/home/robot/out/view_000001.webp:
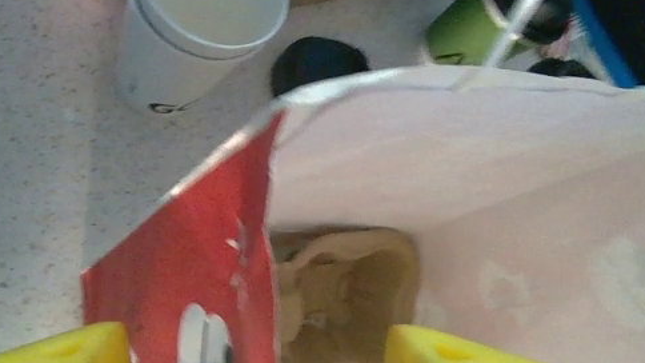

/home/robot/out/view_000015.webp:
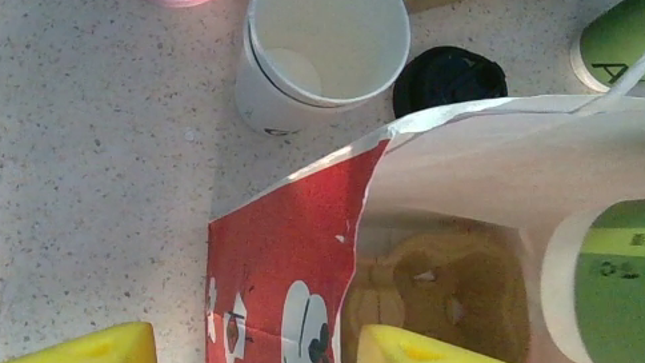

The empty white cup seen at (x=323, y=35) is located 27.3 cm from the end effector's fingertips.
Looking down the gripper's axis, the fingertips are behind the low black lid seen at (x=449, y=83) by 30.8 cm.
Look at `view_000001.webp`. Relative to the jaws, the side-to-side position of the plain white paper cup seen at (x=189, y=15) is 4.7 cm left.
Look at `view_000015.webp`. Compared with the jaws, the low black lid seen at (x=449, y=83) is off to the right.
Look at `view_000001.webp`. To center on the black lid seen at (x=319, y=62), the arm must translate right.
